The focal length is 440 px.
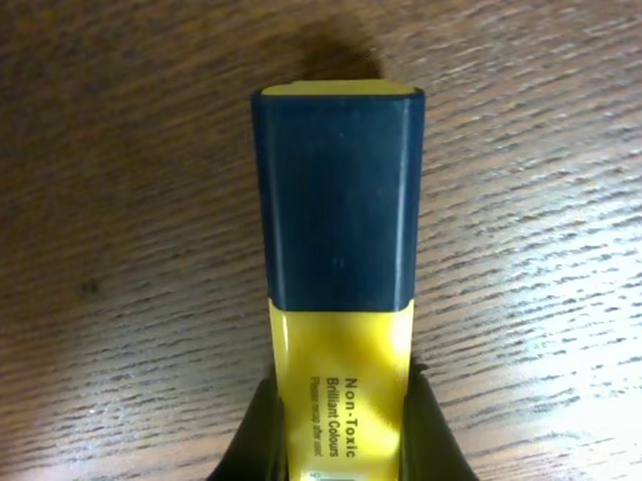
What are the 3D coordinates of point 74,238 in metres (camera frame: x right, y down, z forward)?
(-0.048, 0.000, 0.087)

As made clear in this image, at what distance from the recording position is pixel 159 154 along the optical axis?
0.08m

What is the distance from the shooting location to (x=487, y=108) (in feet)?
0.24

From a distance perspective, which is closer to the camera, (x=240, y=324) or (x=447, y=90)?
(x=447, y=90)

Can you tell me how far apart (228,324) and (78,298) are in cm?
3.1

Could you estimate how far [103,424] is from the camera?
107 mm

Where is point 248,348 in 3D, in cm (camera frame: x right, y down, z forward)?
(-1.6, 2.3, 9.5)

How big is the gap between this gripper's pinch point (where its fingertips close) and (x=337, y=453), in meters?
0.03

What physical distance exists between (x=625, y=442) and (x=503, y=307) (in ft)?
0.17

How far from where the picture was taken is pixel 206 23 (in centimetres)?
7.0

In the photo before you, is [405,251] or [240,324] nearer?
[405,251]

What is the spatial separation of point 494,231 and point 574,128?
22 mm

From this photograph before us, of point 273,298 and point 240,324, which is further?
point 240,324

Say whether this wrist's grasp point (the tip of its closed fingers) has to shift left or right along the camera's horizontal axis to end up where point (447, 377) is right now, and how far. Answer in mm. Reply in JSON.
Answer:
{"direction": "right", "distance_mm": 23}

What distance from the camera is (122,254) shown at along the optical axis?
0.287 feet

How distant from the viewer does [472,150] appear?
7.5 centimetres

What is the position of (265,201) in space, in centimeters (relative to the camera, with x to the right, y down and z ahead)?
(-0.8, -0.6, 6.5)

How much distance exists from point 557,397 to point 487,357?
2.0cm

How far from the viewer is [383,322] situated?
0.229 feet

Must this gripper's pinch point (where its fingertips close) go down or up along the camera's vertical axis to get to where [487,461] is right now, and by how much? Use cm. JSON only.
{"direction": "down", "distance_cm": 2.0}

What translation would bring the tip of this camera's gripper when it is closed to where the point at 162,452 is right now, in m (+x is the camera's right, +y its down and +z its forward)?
(-0.045, 0.018, 0.015)

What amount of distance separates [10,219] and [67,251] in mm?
12

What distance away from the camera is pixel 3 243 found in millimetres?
89

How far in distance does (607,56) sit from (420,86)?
0.100ft

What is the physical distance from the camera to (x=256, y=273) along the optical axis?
87 millimetres
